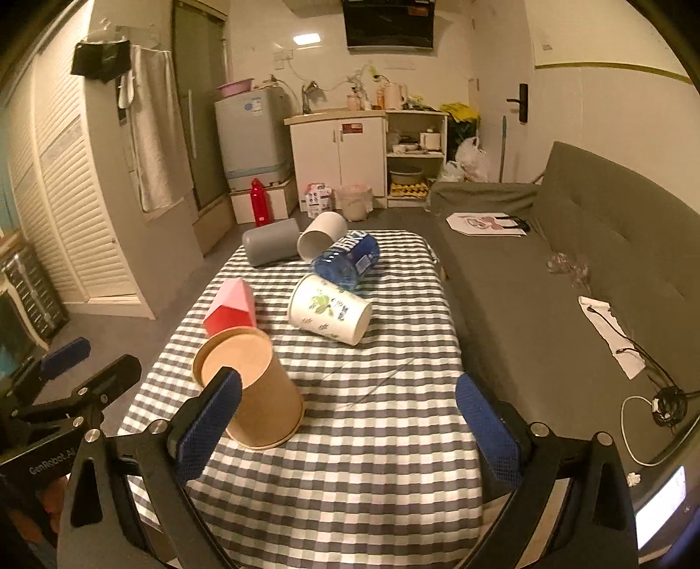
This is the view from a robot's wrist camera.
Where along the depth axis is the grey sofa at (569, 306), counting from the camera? Relative to the camera, the grey sofa at (569, 306) sits at a depth of 24.0 in.
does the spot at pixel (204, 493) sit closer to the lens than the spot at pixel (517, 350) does yes
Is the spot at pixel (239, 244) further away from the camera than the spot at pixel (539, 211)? yes
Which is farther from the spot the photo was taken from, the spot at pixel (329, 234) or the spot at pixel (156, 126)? Of the spot at pixel (329, 234) and the spot at pixel (156, 126), the one farther from the camera is the spot at pixel (156, 126).
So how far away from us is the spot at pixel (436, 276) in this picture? The camera is separated from the spot at pixel (436, 276) by 16.7 in.
